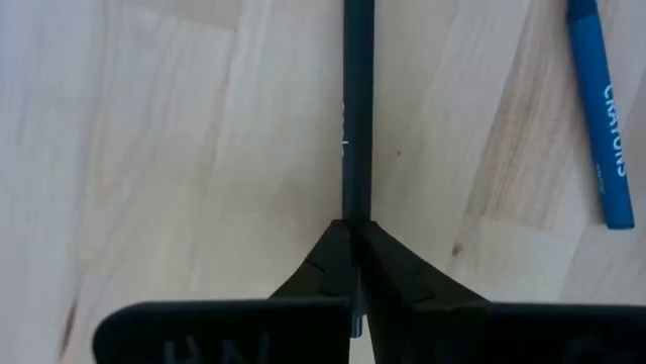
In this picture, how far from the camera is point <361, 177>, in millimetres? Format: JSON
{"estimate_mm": 111}

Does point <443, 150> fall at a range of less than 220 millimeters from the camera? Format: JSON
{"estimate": true}

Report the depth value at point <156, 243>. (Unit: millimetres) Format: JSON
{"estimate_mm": 119}

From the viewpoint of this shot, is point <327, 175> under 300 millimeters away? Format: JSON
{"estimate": true}

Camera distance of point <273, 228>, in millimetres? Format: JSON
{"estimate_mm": 119}

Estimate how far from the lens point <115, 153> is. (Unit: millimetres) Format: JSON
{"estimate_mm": 114}

